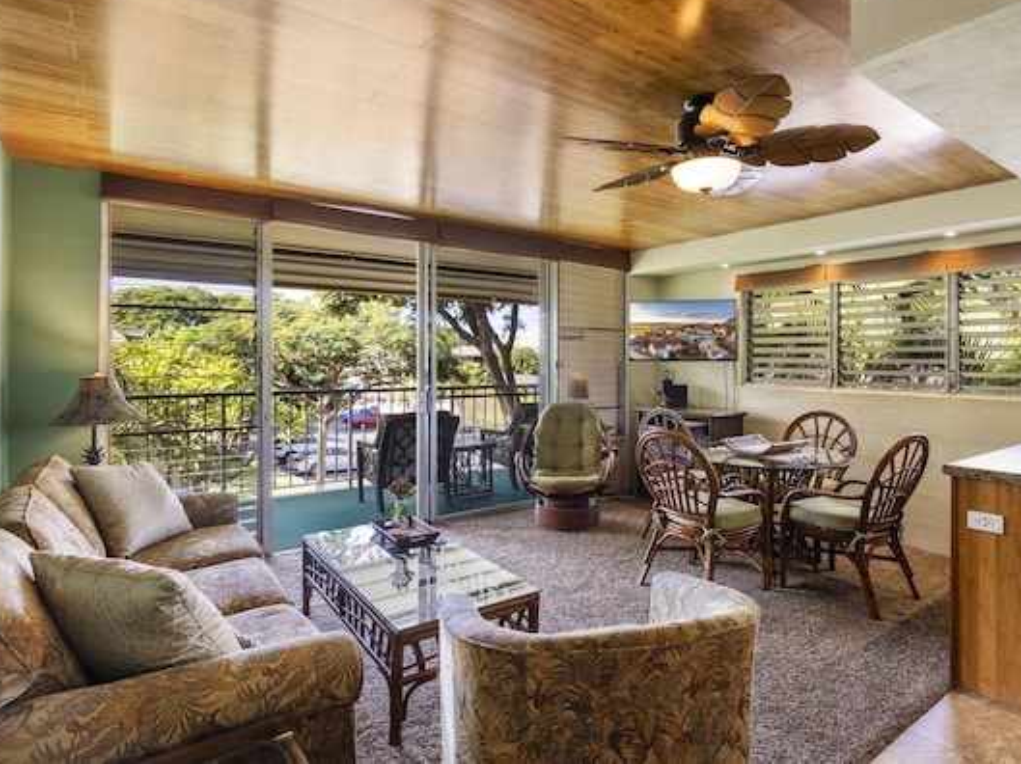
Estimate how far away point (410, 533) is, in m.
2.980
